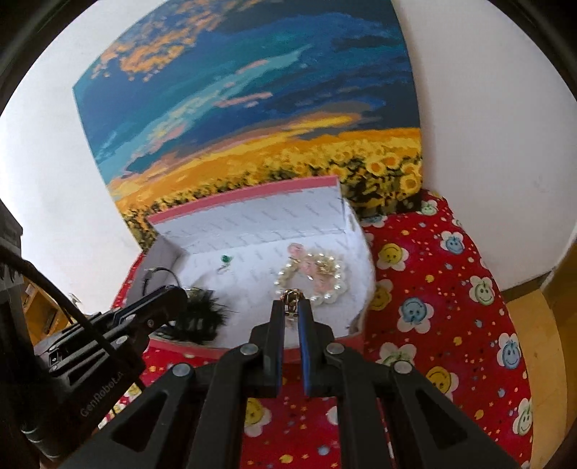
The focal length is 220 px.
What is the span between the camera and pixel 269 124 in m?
0.22

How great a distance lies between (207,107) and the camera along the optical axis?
20.9 cm

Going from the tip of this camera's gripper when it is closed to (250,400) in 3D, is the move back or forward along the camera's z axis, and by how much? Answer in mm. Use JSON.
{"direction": "forward", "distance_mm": 29}

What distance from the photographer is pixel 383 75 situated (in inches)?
6.62

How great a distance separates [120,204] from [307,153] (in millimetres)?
327

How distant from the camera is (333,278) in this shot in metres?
0.22

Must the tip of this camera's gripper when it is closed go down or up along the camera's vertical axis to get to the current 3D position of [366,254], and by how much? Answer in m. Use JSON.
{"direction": "up", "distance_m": 0.033}

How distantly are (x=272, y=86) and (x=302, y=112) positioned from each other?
47 mm

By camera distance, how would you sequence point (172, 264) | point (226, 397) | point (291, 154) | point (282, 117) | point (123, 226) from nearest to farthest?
point (226, 397)
point (282, 117)
point (291, 154)
point (172, 264)
point (123, 226)

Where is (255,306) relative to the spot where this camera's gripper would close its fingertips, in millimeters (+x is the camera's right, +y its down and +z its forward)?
(-36, 23, 97)

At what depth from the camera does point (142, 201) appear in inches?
11.68

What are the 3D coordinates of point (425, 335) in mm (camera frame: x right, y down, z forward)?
(119, 75, 156)

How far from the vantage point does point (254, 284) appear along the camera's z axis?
249 millimetres

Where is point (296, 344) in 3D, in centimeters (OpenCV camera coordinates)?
(0.6, 8.6, 18.9)

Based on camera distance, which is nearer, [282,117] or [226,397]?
[226,397]

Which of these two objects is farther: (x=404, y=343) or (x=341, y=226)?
(x=341, y=226)

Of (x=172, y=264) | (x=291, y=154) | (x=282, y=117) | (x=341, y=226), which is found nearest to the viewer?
(x=282, y=117)

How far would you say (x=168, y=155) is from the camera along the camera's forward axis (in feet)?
0.81

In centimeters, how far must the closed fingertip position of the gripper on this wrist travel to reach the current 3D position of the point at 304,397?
8.8

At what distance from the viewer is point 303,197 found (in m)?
0.24

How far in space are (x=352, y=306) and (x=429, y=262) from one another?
102mm

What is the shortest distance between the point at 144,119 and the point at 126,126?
0.04 m

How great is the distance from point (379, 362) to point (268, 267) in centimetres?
16.3

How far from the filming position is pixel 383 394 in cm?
6.1

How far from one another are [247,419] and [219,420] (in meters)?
0.14

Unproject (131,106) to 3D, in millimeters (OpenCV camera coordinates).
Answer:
(-219, -199, 198)

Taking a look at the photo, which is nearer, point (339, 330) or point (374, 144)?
point (339, 330)
